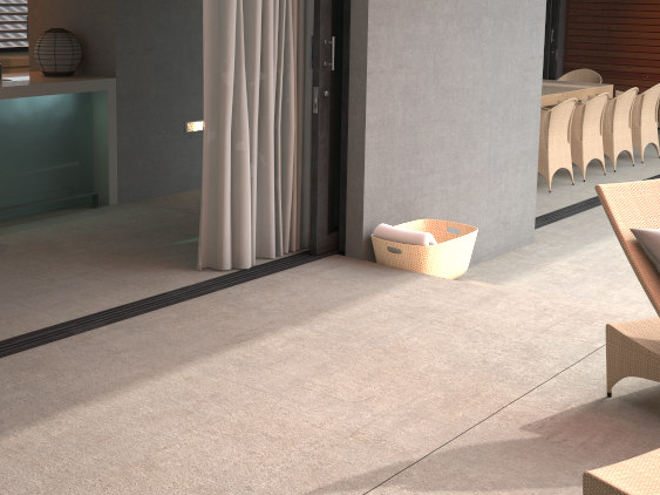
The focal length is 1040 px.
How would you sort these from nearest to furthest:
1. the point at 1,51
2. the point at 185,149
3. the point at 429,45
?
the point at 429,45 < the point at 185,149 < the point at 1,51

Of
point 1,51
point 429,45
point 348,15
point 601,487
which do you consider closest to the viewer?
point 601,487

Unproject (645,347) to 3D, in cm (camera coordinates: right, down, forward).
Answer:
(118, 37, 397)

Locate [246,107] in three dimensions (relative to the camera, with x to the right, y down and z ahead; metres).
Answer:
(-0.45, -0.76, 5.58)

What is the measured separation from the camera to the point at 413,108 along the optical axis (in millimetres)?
6251

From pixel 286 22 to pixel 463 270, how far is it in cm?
180

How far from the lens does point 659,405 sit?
13.4 feet

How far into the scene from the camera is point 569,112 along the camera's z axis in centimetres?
966

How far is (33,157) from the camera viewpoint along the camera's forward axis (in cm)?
691

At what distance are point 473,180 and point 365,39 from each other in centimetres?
158

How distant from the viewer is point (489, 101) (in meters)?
6.97

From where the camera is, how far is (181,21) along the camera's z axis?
752 centimetres

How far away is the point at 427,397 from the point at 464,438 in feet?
1.24

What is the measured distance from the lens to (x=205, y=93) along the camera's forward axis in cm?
552

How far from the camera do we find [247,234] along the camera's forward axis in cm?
572

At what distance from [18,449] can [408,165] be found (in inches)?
132

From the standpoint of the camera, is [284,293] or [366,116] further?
[366,116]

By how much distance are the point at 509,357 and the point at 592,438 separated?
82 centimetres

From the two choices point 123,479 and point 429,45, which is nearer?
point 123,479

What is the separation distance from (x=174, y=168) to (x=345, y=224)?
2086mm

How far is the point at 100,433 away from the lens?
372cm

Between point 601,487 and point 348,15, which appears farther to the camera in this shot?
point 348,15

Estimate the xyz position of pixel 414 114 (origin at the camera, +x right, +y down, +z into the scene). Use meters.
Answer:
(0.51, -0.81, 6.28)
